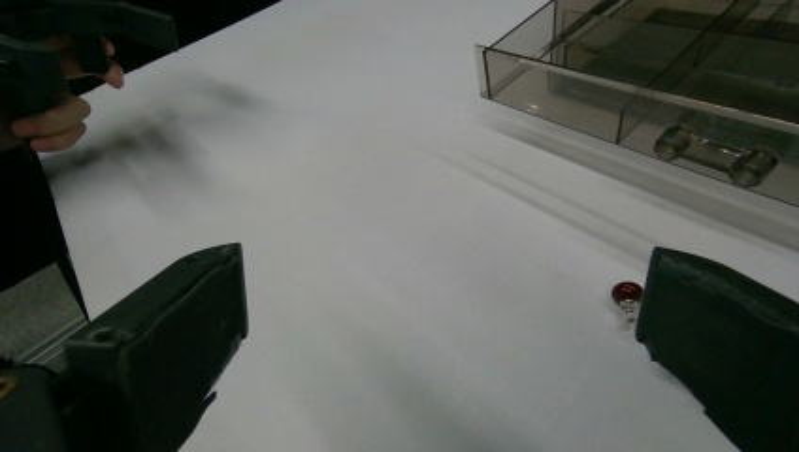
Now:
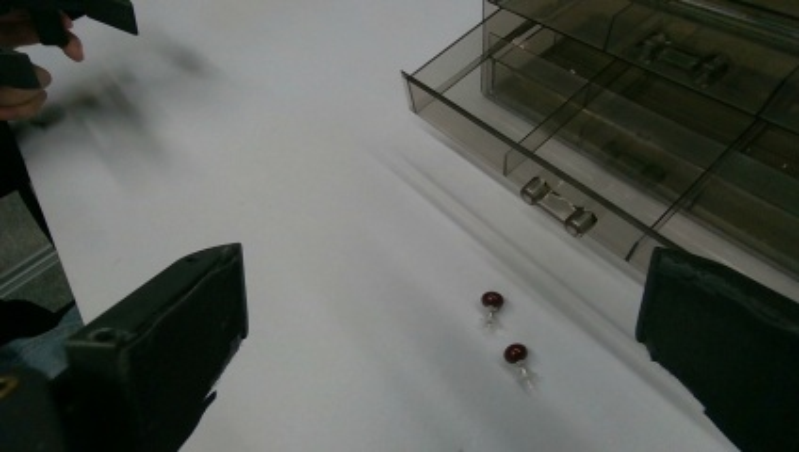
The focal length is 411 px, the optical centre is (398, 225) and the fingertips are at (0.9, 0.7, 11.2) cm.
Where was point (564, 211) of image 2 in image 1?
[725, 157]
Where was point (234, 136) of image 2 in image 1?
[280, 155]
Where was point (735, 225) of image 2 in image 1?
out of view
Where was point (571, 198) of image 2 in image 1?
[731, 141]
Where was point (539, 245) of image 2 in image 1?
[666, 229]
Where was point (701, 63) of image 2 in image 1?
out of view
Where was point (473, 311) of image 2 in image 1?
[600, 309]
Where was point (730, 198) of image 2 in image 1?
out of view
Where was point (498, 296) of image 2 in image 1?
[637, 287]
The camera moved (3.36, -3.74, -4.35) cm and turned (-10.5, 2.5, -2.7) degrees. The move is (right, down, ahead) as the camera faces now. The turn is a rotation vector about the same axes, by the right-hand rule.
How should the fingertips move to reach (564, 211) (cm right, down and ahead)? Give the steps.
Match in image 1: (725, 157)
Lens distortion: small
Corrected for the turn = (725, 157) rotated by (10.5, -2.5, 2.7) degrees = (715, 96)
Parallax in x = 715 - 564 = 151 px
Pixels from centre = 715 - 398 = 317 px
Depth = (focal length * move right - pixels from centre * move ahead) / parallax = (411 * 3.36 - 317 * (-4.35)) / 151 = (1380.96 - (-1378.95)) / 151 = 2759.91 / 151 = 18.3 cm
Right of the camera = (x - centre x) * depth / focal length = (564 - 398) * 18.3 / 411 = 7.4 cm
Down from the camera = (y - centre y) * depth / focal length = (211 - 225) * 18.3 / 411 = -0.6 cm
Offset = (right, down, depth) - fingertips = (7.4, -0.6, 18.3) - (0.9, 0.7, 11.2) = (6.5, -1.3, 7.1) cm
Between the fingers? no
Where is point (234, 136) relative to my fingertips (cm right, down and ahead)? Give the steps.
Match in image 1: (280, 155)
Lens distortion: small
Corrected for the turn = (280, 155) rotated by (10.5, -2.5, 2.7) degrees = (259, 66)
Parallax in y = 66 - 136 = -70 px
Pixels from centre = 66 - 225 = -159 px
Depth = (focal length * move down - pixels from centre * move ahead) / parallax = (411 * (-3.74) - (-159) * (-4.35)) / (-70) = (-1537.14 - 691.65) / (-70) = -2228.79 / (-70) = 31.8 cm
Right of the camera = (x - centre x) * depth / focal length = (234 - 398) * 31.8 / 411 = -12.7 cm
Down from the camera = (y - centre y) * depth / focal length = (136 - 225) * 31.8 / 411 = -6.9 cm
Offset = (right, down, depth) - fingertips = (-12.7, -6.9, 31.8) - (0.9, 0.7, 11.2) = (-13.6, -7.6, 20.6) cm
Between the fingers? no
